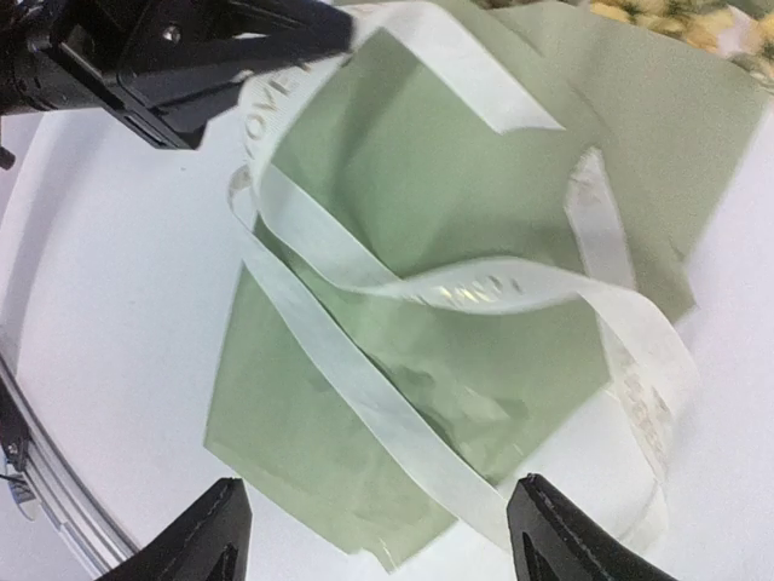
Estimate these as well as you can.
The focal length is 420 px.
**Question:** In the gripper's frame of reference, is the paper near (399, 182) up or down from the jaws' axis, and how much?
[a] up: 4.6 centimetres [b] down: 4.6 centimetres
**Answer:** [a] up: 4.6 centimetres

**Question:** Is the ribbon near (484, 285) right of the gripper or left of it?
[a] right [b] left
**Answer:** [a] right

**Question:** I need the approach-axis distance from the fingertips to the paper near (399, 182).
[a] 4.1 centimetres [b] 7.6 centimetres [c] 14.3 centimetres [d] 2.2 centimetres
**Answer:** [c] 14.3 centimetres

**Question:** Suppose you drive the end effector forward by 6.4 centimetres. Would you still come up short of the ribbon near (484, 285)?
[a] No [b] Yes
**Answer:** [b] Yes

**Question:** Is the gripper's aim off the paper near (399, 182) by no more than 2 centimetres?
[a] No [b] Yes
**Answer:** [a] No

